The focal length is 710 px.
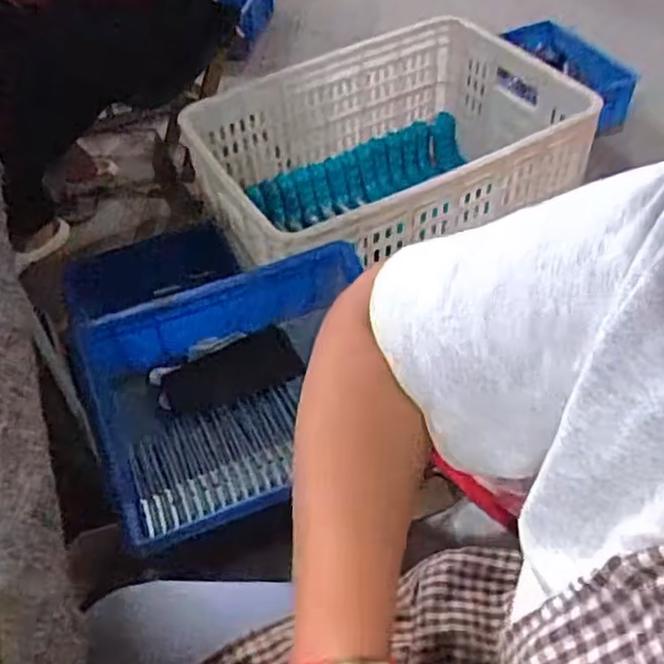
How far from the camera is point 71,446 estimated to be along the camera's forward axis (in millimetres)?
821

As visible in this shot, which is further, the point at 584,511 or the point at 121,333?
the point at 121,333

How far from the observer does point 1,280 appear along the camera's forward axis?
549 millimetres

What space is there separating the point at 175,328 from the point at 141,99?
3.500 ft

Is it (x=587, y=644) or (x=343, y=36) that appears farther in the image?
(x=343, y=36)

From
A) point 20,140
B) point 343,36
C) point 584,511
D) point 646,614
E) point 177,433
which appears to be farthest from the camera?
point 343,36

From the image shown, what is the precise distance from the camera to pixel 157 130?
5.794ft

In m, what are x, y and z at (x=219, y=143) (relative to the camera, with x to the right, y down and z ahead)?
(-0.208, -0.348, 1.290)

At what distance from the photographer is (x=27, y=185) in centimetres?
143.1

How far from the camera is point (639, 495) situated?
0.854 feet

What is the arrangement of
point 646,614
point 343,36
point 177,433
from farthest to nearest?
point 343,36 → point 177,433 → point 646,614

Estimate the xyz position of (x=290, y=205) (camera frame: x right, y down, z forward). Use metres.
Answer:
(-0.081, -0.246, 1.365)

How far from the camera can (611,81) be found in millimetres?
1470

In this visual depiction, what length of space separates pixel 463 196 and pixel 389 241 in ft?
0.418

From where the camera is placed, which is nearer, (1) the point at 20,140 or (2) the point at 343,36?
(1) the point at 20,140

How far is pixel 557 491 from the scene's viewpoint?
0.287 m

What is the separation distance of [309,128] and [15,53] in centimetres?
61.7

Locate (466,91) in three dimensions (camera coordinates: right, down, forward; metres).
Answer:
(0.254, -0.459, 1.353)

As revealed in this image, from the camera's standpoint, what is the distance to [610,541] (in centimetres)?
27.5

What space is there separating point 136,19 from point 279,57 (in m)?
0.751

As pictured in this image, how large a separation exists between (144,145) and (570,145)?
101.8 centimetres

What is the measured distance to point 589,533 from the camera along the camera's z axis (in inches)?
11.10

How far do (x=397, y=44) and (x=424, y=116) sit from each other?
0.164 metres
